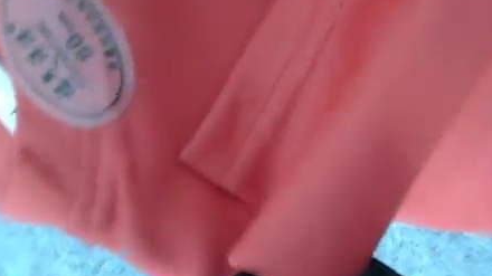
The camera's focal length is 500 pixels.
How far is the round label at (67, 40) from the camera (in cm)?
14.5
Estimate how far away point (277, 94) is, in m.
0.142
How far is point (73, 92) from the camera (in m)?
0.142
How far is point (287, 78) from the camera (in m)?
0.141
